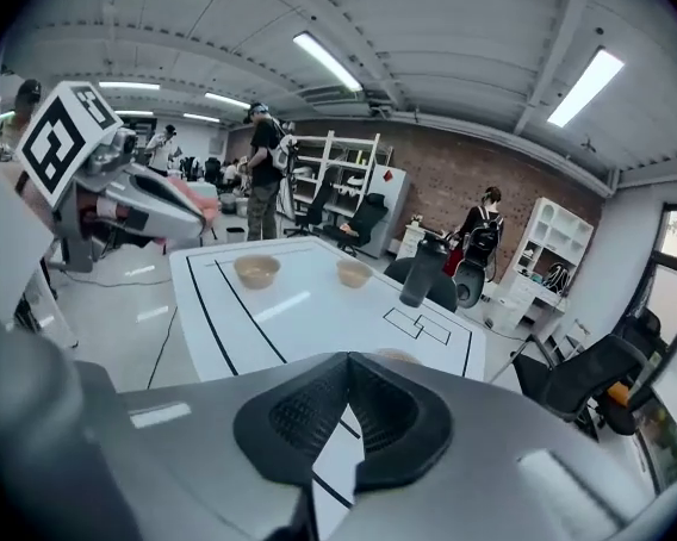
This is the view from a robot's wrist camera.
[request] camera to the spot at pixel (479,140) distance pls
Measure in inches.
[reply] It's roughly 79.3 inches from the lens.
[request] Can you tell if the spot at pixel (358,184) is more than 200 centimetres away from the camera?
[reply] Yes
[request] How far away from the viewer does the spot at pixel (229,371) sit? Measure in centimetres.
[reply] I'd say 23.3 centimetres.
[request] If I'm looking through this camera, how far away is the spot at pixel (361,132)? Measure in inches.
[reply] The camera is 122.5 inches from the spot at pixel (361,132).
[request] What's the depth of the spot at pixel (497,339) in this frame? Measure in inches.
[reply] Depth: 68.2 inches.
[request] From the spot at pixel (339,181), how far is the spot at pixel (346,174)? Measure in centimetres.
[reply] That's roughly 21.6 centimetres.
